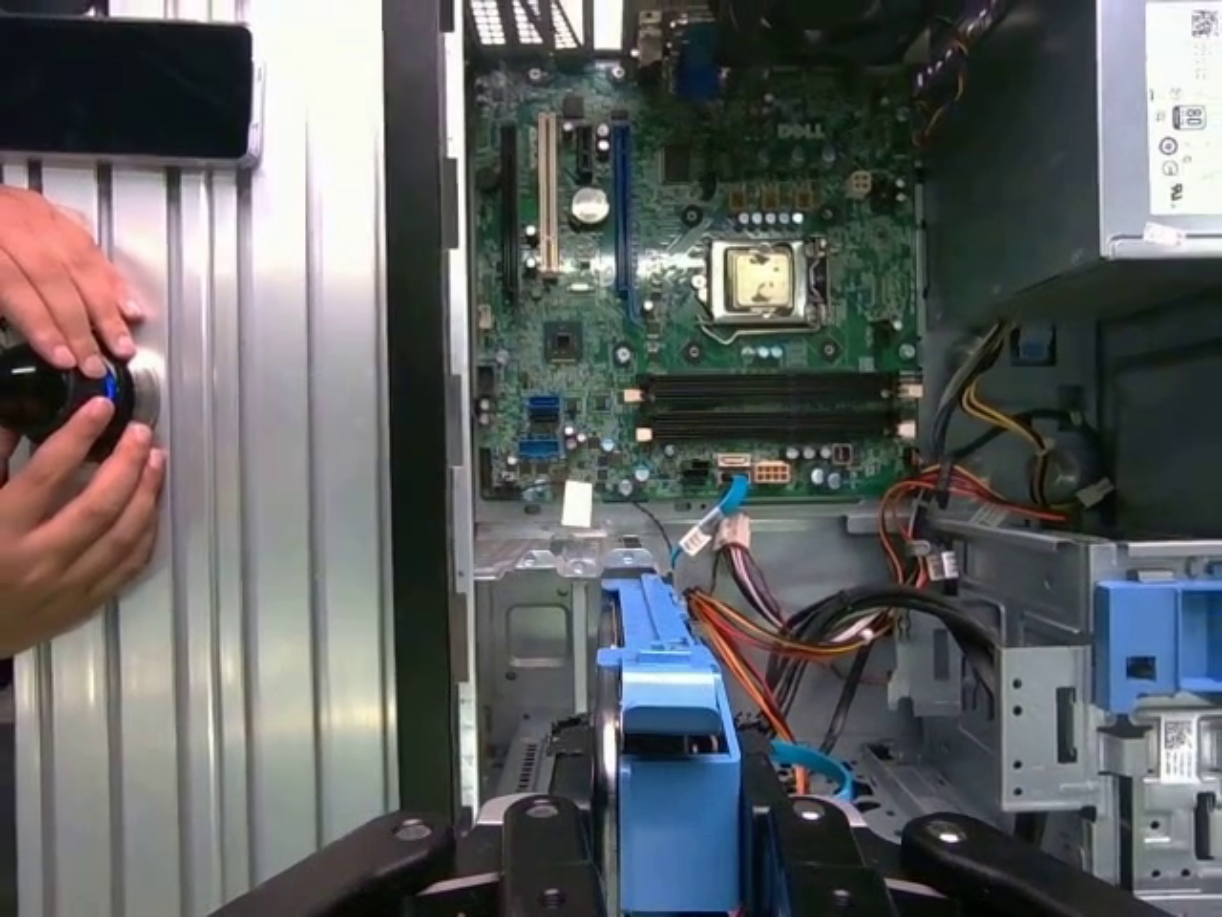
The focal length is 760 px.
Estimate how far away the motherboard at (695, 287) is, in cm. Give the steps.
True size: about 23.4 cm
Opposite edges: (695, 73), (695, 497)
Apparent size = 497 - 73 = 424 px
Distance = focal length * true size / apparent size = 760 * 23.4 / 424 = 41.9 cm
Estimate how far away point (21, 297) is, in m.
0.371
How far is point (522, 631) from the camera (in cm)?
43.6
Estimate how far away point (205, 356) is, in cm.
43.4
